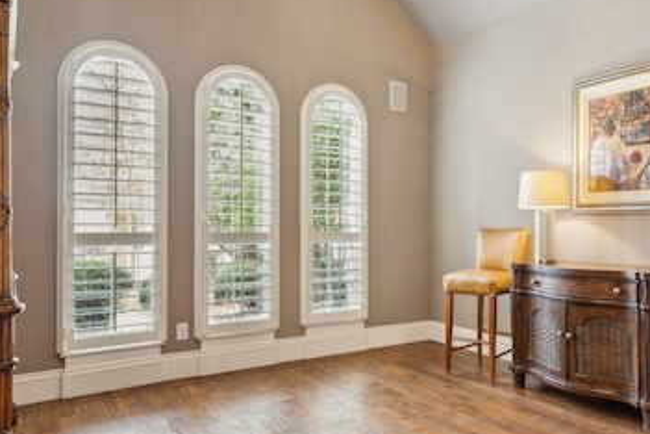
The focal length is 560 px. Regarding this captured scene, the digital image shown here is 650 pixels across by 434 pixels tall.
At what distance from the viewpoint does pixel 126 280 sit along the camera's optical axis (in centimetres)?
408

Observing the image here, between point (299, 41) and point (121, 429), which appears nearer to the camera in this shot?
point (121, 429)

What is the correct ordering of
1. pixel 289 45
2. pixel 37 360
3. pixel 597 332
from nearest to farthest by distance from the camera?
pixel 597 332
pixel 37 360
pixel 289 45

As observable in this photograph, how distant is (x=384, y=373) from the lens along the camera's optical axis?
13.5ft

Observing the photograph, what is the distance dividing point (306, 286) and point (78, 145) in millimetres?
1910

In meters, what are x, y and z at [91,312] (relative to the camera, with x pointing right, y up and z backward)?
(-1.47, -0.62, -3.98)

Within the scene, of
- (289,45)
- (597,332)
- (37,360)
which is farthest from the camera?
(289,45)

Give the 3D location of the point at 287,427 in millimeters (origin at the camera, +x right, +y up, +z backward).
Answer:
(-180, -1142, -3107)

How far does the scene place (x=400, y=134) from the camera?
5185mm

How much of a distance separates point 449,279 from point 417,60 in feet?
7.56

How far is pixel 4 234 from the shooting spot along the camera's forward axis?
208 cm

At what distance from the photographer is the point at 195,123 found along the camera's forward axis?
14.1 ft

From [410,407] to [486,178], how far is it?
2.18 m

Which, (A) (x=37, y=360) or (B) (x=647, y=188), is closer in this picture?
(B) (x=647, y=188)

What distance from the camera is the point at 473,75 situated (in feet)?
15.8

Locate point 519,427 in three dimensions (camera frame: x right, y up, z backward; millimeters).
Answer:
(1059, -1145, -2882)

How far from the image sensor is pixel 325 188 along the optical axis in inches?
189

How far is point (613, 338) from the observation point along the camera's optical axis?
291cm

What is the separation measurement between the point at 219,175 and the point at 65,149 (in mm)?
978

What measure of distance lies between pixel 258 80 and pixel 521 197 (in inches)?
87.4

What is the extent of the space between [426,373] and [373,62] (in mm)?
2764

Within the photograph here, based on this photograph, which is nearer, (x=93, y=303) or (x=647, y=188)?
(x=647, y=188)

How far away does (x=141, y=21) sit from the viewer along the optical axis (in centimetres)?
418
